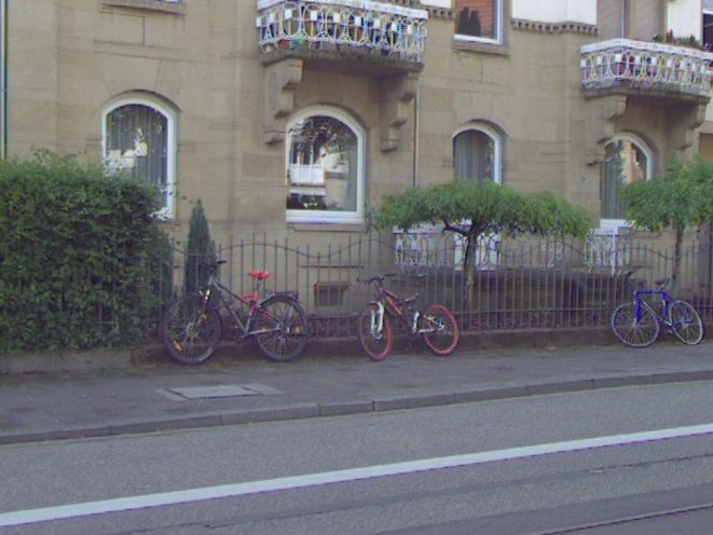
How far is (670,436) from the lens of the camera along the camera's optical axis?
835 centimetres

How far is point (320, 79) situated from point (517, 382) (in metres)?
9.55

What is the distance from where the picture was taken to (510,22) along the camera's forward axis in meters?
22.3

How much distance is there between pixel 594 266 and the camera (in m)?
20.3

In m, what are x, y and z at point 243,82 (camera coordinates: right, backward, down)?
(-2.01, -18.34, -3.10)

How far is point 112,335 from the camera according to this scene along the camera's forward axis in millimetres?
11292

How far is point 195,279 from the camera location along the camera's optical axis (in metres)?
11.7

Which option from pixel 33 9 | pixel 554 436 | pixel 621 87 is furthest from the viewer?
pixel 621 87

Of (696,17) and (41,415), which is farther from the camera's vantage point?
(696,17)

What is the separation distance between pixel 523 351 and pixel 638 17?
13.2m

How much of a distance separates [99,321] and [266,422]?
11.0ft

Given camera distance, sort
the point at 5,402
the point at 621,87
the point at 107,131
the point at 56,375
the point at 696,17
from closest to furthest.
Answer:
1. the point at 5,402
2. the point at 56,375
3. the point at 107,131
4. the point at 621,87
5. the point at 696,17

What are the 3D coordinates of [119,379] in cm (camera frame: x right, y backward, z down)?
(-232, -1020, 104)

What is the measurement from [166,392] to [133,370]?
4.01 feet

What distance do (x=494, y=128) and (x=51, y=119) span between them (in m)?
9.58

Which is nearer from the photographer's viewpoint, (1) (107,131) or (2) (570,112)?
(1) (107,131)

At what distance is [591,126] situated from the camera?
2261 cm

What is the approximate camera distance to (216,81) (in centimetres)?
1840

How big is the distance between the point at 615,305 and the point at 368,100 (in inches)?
225

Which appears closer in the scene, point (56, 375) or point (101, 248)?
point (56, 375)

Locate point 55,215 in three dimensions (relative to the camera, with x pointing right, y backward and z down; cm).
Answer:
(-312, -1078, -52)

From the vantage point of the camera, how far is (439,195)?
53.2ft

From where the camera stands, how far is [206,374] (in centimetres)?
1061
